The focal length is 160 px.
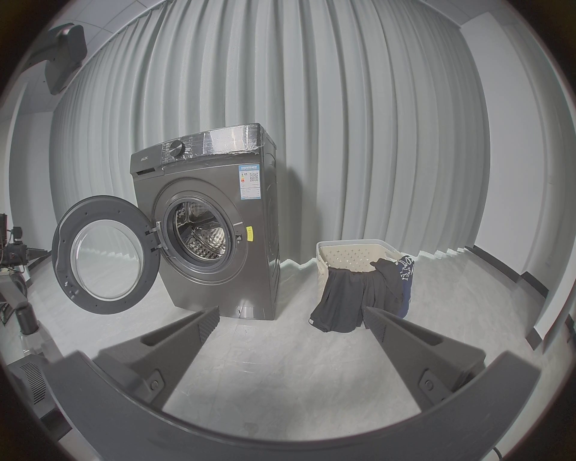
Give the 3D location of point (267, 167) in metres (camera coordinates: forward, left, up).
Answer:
(0.549, 0.076, 0.230)

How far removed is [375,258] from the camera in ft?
2.583

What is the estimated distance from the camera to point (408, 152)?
2.922 feet

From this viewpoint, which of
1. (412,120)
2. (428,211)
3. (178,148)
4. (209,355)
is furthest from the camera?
(428,211)

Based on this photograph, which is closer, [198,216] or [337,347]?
[337,347]

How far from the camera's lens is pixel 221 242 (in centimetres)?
82.3

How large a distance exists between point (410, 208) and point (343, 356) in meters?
1.127

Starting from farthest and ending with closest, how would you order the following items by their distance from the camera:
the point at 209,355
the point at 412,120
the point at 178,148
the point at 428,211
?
the point at 428,211 → the point at 412,120 → the point at 209,355 → the point at 178,148

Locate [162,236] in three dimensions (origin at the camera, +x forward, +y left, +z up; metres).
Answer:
(0.560, 0.541, -0.029)

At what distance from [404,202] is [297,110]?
1.004 m

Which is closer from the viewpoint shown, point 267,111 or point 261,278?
point 261,278

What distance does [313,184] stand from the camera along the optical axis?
1.024 meters

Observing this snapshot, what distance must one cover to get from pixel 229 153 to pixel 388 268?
68.5 cm

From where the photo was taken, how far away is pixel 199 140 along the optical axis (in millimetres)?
430

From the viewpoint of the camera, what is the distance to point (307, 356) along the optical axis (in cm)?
53.5

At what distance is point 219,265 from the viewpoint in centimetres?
59.3

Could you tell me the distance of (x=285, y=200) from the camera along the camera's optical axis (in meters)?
1.078

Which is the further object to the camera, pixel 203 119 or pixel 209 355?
pixel 203 119

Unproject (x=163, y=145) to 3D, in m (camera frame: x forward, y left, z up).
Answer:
(0.435, 0.459, 0.313)

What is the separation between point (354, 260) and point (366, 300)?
298 mm

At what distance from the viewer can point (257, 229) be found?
53.2 centimetres

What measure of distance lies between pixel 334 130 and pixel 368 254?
0.785 meters

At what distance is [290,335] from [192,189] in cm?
73.7
